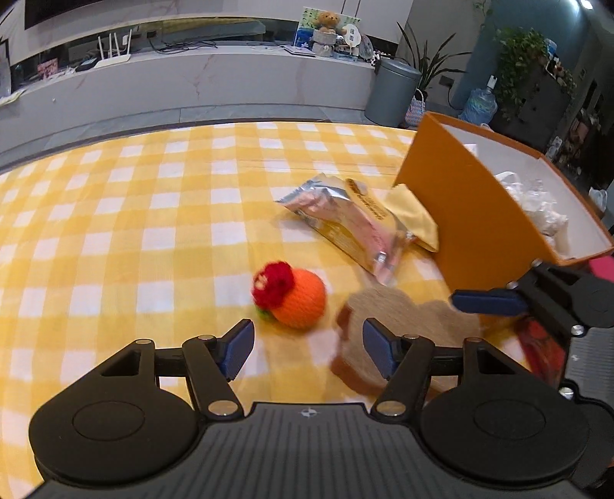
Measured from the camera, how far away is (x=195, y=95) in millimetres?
1180

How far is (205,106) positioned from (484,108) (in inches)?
80.00

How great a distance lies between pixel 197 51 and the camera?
105.2 centimetres

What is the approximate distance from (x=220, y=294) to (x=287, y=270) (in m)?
0.060

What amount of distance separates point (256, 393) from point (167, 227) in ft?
0.524

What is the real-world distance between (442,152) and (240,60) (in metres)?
1.298

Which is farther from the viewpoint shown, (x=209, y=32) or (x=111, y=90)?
(x=209, y=32)

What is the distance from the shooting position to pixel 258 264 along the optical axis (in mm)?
228

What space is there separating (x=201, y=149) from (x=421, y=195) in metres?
0.262

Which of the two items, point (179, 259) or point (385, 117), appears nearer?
point (179, 259)

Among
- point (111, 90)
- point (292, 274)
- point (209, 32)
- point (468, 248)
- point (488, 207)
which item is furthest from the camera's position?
point (209, 32)

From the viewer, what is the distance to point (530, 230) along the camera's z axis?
0.547 ft

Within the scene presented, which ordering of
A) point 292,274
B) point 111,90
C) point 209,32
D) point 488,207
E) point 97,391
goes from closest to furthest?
1. point 97,391
2. point 292,274
3. point 488,207
4. point 111,90
5. point 209,32

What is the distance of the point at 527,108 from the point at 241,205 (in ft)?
8.975

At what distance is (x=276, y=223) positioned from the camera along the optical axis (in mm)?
261

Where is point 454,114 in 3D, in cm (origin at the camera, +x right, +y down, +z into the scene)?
(122.8, -119.4, 199.2)

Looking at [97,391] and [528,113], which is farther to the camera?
[528,113]

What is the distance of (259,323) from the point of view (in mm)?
196

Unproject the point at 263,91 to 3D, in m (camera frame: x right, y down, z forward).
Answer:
(-0.235, -0.847, 1.298)

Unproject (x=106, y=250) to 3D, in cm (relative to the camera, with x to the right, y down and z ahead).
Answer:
(-17.4, -0.5, 20.2)

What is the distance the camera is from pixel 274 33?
4.063ft

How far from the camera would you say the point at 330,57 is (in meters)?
1.310

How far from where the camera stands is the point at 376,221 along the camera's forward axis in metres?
0.229
